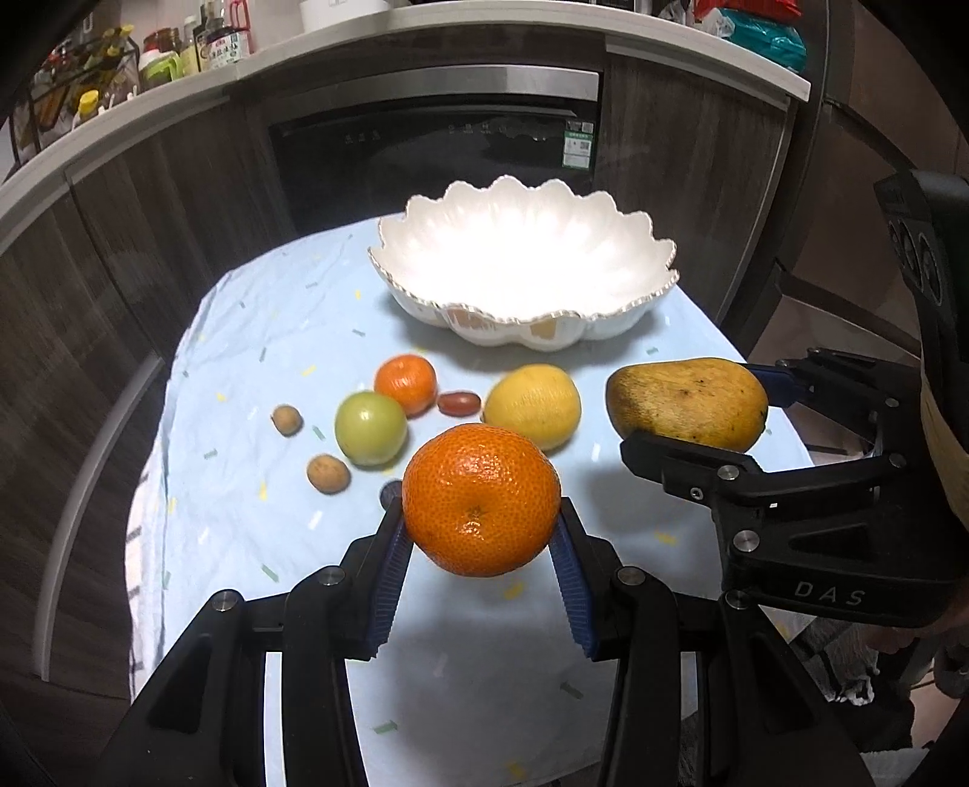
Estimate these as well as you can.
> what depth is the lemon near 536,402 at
21.8 cm.
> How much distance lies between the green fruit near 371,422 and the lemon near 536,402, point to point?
10.1 cm.
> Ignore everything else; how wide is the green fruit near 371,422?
4.6 cm.
